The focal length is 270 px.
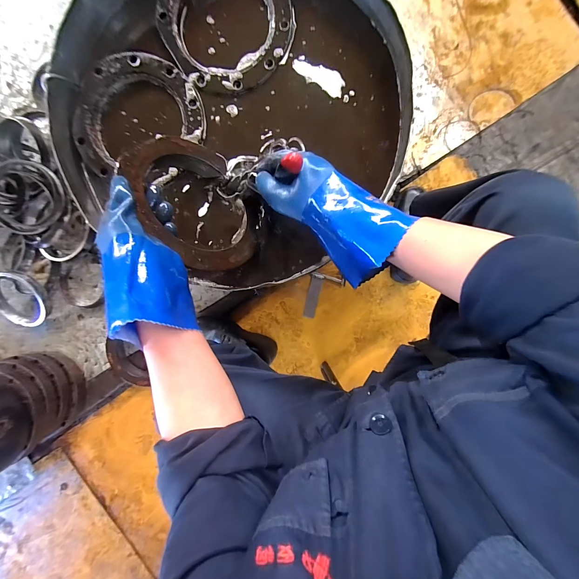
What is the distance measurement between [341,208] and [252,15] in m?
0.416

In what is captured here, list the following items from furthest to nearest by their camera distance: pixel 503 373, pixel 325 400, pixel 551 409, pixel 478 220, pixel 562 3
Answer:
1. pixel 562 3
2. pixel 325 400
3. pixel 478 220
4. pixel 503 373
5. pixel 551 409

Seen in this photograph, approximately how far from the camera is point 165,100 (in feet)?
1.541

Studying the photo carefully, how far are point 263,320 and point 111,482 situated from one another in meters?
0.752

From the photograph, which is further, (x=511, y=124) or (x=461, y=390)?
(x=511, y=124)

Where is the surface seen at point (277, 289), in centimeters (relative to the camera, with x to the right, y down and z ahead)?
(-3.6, 0.1, 82.3)

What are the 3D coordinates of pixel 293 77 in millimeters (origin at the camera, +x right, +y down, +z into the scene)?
(7, -358, 459)

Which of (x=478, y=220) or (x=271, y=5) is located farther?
(x=271, y=5)

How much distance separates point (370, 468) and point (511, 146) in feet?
3.162

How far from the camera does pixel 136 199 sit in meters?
0.350

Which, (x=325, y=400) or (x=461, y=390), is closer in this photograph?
(x=461, y=390)

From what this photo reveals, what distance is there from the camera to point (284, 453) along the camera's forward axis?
1.198ft

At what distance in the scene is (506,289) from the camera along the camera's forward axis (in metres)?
0.222

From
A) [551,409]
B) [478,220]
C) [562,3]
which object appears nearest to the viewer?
[551,409]

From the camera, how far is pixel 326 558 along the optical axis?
0.205 metres

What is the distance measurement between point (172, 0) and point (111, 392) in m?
0.986

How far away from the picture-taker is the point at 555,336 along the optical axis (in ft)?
0.630

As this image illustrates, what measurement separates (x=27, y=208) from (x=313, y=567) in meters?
1.069

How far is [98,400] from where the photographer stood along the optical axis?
2.832 ft

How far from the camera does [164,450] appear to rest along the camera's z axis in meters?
0.285

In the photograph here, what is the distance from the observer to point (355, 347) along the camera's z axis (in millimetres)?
821

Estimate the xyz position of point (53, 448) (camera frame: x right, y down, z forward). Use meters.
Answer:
(-0.778, 0.524, 0.898)

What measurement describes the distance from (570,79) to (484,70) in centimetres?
23.7
